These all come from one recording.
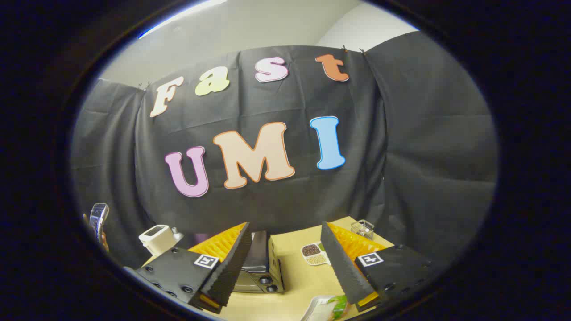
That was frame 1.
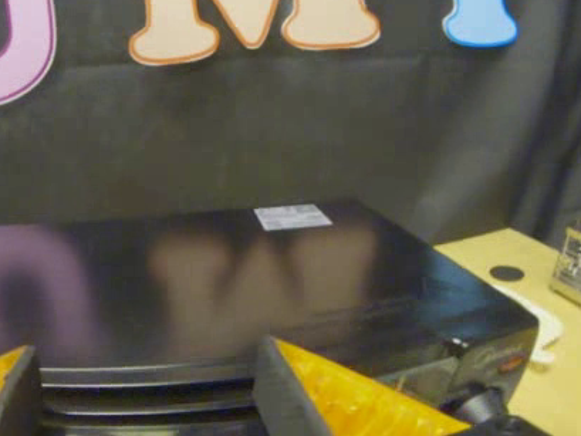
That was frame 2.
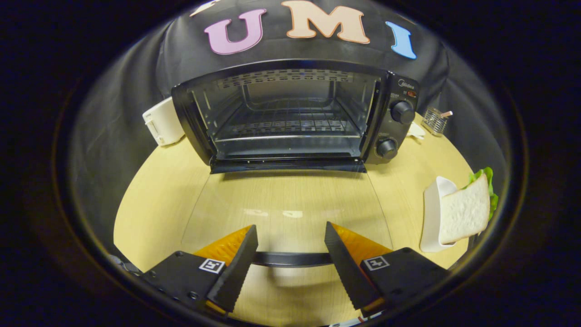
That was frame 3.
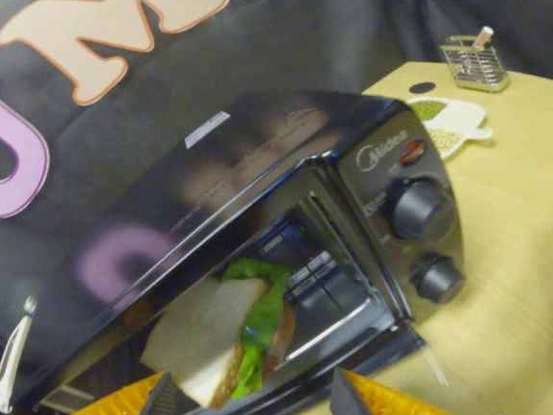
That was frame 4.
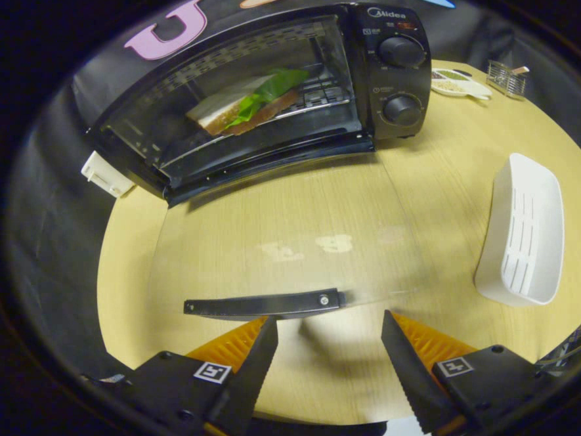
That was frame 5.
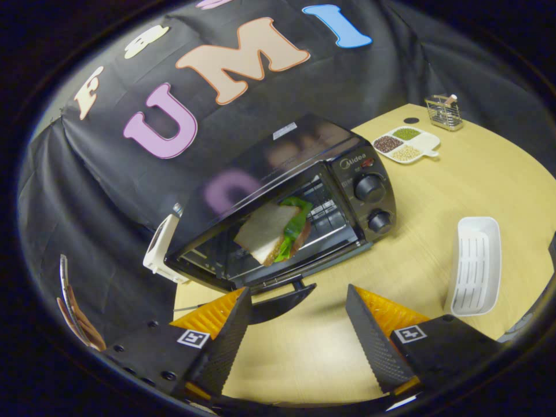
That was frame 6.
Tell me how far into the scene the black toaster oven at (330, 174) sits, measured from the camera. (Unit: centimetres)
approx. 17.7cm

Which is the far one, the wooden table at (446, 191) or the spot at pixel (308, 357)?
the wooden table at (446, 191)

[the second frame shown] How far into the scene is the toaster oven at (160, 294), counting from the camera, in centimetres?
approx. 21.0cm

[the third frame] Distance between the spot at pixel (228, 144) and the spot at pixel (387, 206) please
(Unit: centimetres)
approx. 28.6cm

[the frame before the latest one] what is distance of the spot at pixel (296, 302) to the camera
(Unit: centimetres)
approx. 14.6cm

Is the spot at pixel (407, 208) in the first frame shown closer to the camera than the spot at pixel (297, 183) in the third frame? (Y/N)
N

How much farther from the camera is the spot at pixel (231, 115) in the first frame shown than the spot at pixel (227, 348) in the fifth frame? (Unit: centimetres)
57.7cm

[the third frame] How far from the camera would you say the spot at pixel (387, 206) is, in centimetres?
approx. 19.4cm

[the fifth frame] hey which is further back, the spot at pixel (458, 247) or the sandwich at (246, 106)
the sandwich at (246, 106)

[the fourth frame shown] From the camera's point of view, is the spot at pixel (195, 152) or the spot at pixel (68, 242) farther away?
the spot at pixel (68, 242)

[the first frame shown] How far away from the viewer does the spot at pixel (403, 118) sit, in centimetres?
approx. 59.4cm

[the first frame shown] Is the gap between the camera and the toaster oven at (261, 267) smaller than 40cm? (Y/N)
Y

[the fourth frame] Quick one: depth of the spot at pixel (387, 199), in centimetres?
approx. 13.1cm

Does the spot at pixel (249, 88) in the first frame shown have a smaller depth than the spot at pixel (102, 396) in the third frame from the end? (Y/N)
N

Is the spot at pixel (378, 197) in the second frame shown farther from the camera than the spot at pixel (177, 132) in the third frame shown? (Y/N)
Y

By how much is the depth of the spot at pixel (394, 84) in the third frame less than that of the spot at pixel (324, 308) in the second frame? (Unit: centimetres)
8.4cm

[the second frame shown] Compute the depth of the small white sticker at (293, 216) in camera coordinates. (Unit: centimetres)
approx. 32.7cm

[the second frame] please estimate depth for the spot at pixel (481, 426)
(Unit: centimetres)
approx. 8.8cm

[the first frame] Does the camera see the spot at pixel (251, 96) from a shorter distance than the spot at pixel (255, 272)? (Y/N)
N

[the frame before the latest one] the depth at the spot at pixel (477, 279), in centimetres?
approx. 11.4cm

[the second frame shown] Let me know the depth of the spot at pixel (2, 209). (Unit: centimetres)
approx. 57.4cm

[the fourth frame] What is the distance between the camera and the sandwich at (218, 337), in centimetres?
approx. 18.2cm

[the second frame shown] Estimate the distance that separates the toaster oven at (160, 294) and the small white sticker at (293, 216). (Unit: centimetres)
approx. 13.9cm

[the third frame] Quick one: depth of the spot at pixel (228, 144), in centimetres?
approx. 23.5cm

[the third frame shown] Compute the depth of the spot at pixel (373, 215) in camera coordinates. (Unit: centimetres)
approx. 18.7cm

